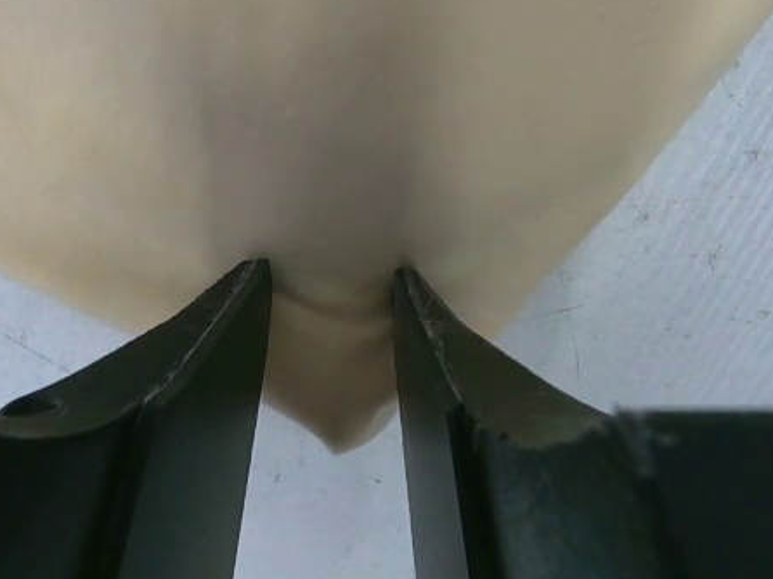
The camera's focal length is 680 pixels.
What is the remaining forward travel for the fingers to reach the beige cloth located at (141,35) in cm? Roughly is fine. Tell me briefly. 3 centimeters.
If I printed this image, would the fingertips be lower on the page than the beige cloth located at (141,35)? Yes.
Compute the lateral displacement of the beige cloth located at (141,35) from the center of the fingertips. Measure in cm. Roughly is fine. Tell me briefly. 4 centimeters to the left to line up with the beige cloth located at (141,35).
